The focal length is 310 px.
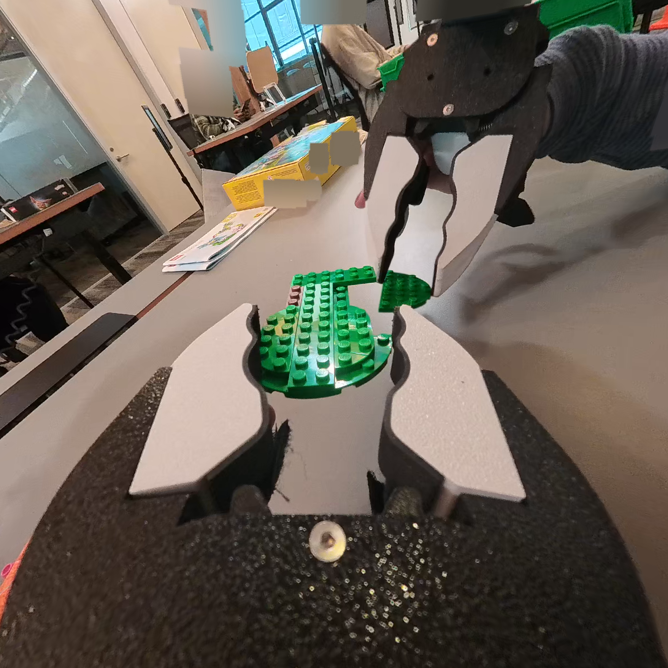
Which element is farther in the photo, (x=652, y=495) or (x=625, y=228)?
(x=625, y=228)

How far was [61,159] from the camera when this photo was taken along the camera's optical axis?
292.8 centimetres

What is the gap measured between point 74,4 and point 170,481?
501.3 centimetres

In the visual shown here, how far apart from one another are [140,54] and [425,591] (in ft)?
16.882

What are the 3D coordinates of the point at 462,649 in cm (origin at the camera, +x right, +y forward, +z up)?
(1.6, 4.1, -4.0)

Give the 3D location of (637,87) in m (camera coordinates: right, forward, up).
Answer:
(0.187, 0.193, 0.153)

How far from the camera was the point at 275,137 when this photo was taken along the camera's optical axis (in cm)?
304.7

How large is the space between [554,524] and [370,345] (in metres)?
0.071

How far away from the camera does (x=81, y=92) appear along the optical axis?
2995mm

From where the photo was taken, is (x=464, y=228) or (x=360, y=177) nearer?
(x=464, y=228)

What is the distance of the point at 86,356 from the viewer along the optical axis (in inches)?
14.85

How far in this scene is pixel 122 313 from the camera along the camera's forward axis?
1.451 ft

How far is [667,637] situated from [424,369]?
4.37 inches

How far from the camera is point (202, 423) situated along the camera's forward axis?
73 millimetres

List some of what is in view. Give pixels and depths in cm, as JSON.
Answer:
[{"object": "green plate assembly", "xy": [319, 339], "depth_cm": 12.3}]

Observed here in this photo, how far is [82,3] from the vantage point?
2926mm

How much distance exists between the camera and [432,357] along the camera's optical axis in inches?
3.81

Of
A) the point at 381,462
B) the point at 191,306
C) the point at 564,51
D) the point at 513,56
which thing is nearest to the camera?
the point at 381,462
